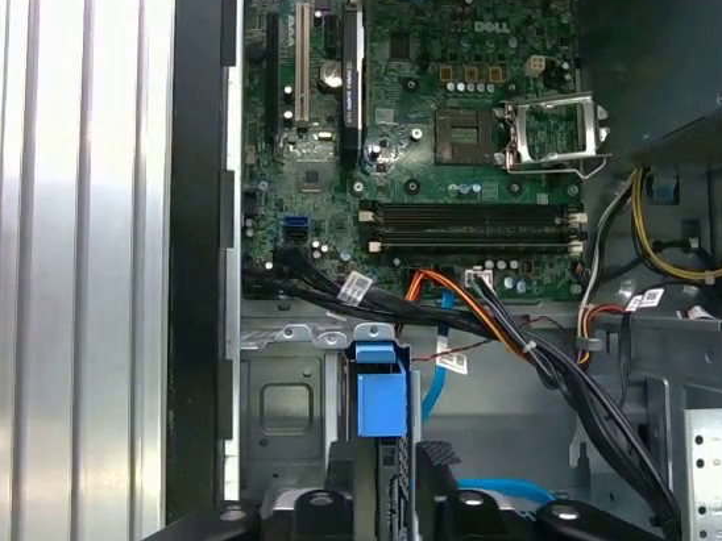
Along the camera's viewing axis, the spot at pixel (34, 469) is 36 cm out.
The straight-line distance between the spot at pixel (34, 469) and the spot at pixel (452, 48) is 42 cm.
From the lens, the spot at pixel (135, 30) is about 38 cm away.
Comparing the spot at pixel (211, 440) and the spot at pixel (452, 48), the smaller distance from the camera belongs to the spot at pixel (211, 440).
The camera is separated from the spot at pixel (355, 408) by 22 cm.
